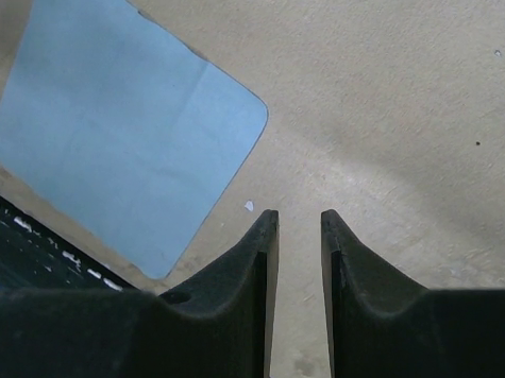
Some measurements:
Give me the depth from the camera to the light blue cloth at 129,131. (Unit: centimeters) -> about 22.8 cm
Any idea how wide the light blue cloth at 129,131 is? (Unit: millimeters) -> about 138 mm
